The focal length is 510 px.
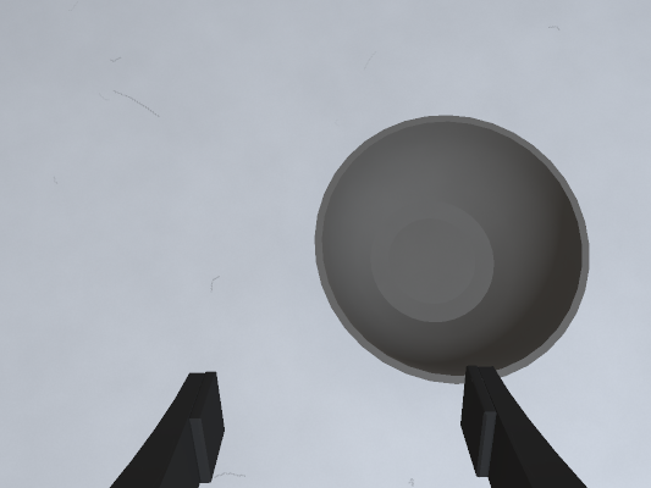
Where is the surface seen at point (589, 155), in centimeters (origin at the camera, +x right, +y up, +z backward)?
(13.7, 4.6, -26.0)

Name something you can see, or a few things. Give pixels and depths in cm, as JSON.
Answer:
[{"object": "bowl", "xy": [452, 248], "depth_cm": 24.6}]

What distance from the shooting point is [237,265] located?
0.823 feet

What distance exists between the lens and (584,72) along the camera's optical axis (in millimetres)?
270

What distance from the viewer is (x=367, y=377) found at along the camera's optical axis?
9.39 inches

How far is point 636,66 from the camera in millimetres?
270

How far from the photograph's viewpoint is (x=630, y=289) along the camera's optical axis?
24.5 cm

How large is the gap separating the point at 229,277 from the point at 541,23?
8.63 inches

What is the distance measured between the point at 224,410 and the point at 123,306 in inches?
2.74

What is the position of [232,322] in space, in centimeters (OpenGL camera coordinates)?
(-4.5, -3.8, -24.5)

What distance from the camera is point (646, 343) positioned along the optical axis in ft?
0.785

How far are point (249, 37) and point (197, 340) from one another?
0.165m

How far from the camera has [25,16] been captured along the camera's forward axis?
282 millimetres

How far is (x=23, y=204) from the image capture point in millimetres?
259
